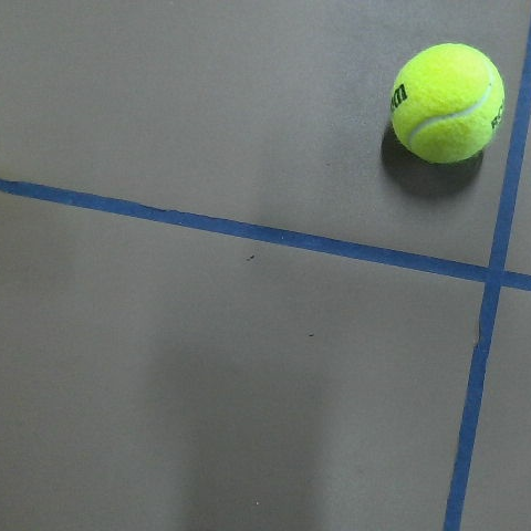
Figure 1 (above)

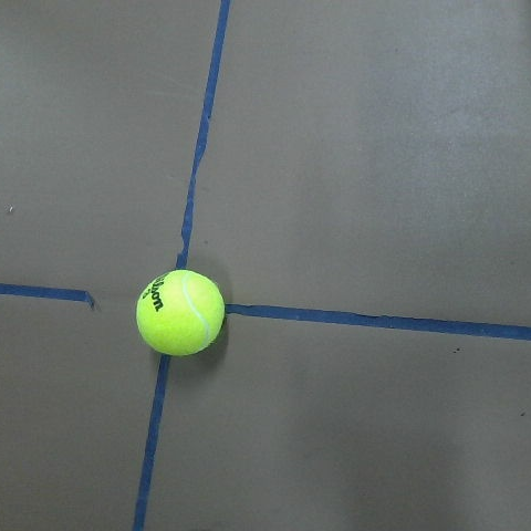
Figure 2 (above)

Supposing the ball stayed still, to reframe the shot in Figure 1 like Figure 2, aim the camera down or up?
up
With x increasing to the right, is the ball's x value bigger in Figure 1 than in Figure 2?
yes
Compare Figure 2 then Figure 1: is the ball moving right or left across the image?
right
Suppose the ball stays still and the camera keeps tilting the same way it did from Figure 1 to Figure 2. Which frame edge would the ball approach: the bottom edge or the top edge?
the bottom edge
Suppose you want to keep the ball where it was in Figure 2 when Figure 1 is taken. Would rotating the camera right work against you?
no
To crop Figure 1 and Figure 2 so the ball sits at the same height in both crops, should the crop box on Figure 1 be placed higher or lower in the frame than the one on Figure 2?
higher
